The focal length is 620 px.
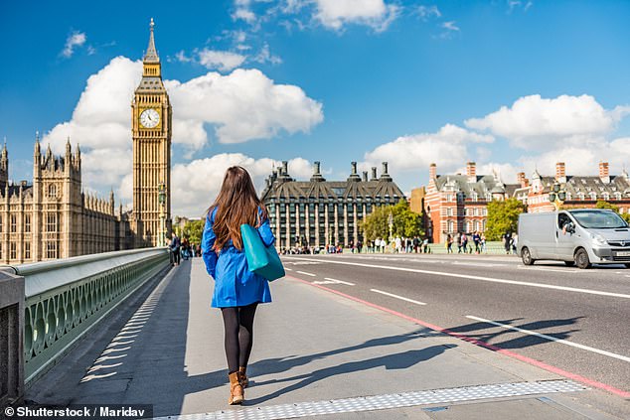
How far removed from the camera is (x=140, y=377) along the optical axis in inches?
238

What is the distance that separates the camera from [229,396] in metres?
5.31

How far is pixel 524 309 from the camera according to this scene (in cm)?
1082

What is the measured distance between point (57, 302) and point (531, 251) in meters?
21.4

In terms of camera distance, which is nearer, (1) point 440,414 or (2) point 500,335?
(1) point 440,414

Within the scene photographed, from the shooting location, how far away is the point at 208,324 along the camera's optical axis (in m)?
10.0

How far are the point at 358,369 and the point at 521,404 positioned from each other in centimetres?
186

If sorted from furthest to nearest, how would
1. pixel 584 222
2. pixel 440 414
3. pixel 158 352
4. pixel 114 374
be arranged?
pixel 584 222, pixel 158 352, pixel 114 374, pixel 440 414

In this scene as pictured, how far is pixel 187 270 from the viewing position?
31.4m

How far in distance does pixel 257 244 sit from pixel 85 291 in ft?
16.2

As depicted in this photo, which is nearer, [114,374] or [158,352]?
[114,374]

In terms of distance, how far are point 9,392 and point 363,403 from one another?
274cm

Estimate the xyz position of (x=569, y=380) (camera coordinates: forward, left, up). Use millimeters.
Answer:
(5562, -2302, -1544)

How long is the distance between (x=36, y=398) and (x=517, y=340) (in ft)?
18.3

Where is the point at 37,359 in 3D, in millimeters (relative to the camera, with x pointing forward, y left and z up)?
(5836, 2632, -1422)

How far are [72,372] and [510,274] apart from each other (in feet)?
52.2

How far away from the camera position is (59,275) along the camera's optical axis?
7043 mm

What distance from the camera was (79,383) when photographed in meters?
5.82

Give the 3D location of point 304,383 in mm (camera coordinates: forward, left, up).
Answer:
(5715, 97, -1614)

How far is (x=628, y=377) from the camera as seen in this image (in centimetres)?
566

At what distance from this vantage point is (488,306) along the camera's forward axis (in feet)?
37.7

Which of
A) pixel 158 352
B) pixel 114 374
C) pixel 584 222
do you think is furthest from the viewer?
pixel 584 222

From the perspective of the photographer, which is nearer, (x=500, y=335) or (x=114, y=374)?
(x=114, y=374)
